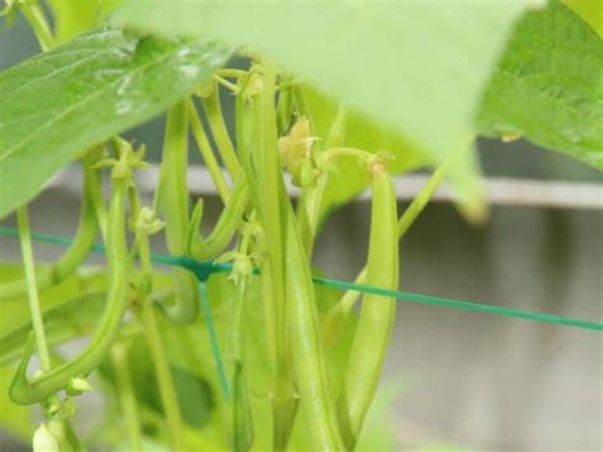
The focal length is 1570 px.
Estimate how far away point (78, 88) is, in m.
0.503
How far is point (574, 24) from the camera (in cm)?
53.9
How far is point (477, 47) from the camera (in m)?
0.393
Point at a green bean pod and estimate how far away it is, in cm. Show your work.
Pixel: (373, 310)
Edges: (353, 447), (383, 164)
Apparent span = √((383 - 353)² + (447 - 164)²) = 285 px
Physical span ≈ 10.5 cm
Distance = focal length · physical span / apparent span = 1570 · 10.5 / 285 = 57.8 cm
